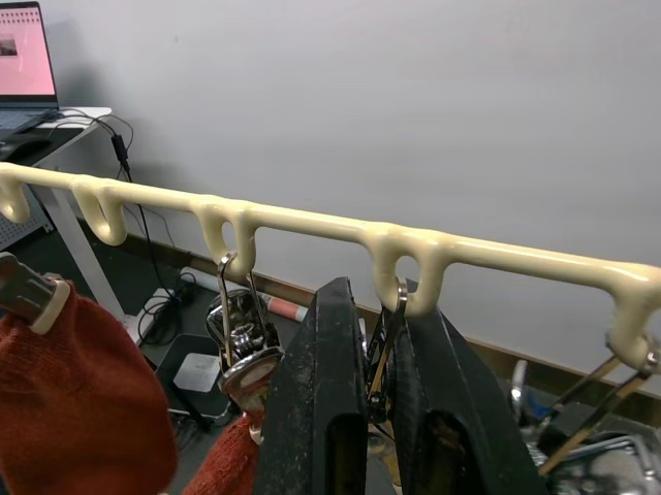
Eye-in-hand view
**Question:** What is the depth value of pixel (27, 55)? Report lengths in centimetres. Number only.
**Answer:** 90.6

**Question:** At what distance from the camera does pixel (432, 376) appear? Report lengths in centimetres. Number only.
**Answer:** 6.6

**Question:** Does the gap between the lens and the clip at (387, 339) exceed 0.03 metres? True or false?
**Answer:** true

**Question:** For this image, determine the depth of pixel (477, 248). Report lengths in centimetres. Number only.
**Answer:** 7.1

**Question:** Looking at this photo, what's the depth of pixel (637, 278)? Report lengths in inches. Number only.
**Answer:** 2.6

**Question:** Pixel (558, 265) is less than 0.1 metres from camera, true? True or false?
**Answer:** true

